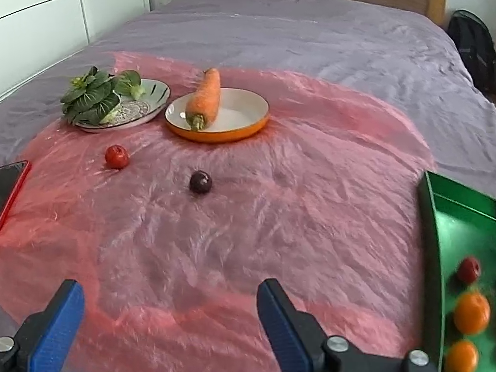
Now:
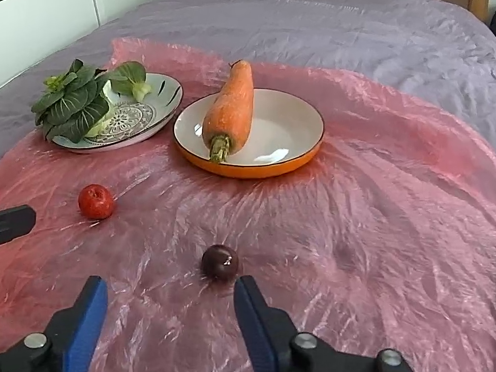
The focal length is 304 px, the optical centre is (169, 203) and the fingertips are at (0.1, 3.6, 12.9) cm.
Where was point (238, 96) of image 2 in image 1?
[209, 90]
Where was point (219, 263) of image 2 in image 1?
[200, 180]
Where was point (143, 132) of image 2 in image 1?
[143, 117]
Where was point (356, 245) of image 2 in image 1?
[287, 171]
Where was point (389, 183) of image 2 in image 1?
[315, 140]
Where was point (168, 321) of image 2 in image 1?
[171, 214]
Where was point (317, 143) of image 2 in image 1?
[263, 118]
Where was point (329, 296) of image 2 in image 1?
[269, 195]
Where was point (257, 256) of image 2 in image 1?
[223, 179]
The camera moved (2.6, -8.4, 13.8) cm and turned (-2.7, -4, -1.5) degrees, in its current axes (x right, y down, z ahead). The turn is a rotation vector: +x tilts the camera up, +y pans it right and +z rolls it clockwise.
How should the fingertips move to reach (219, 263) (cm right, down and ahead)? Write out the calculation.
Match in image 1: (200, 180)
Lens distortion: small
Corrected for the turn = (200, 180) rotated by (2.7, 4, 1.5) degrees = (223, 166)
Disparity in y = 166 - 263 = -97 px
Pixels from centre = 166 - 203 = -37 px
Depth = (focal length * move down - pixels from centre * move ahead) / disparity = (304 * (-8.4) - (-37) * 13.8) / (-97) = (-2553.6 - (-510.6)) / (-97) = -2043 / (-97) = 21.1 cm
Right of the camera = (x - centre x) * depth / focal length = (219 - 169) * 21.1 / 304 = 3.5 cm
Down from the camera = (y - centre y) * depth / focal length = (263 - 203) * 21.1 / 304 = 4.2 cm
From the fingertips = (right, down, depth) - fingertips = (3.5, 4.2, 21.1) - (0.1, 3.6, 12.9) = (3.4, 0.6, 8.2) cm
Would the fingertips close on that exact spot? no
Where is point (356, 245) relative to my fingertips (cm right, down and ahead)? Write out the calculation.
Match in image 1: (287, 171)
Lens distortion: too large to triangulate
Depth: about 20.3 cm
Right of the camera: about 14.5 cm
Down from the camera: about 3.2 cm
From the fingertips = (right, down, depth) - fingertips = (14.5, 3.2, 20.3) - (0.1, 3.6, 12.9) = (14.4, -0.4, 7.4) cm
Would the fingertips close on that exact spot? no
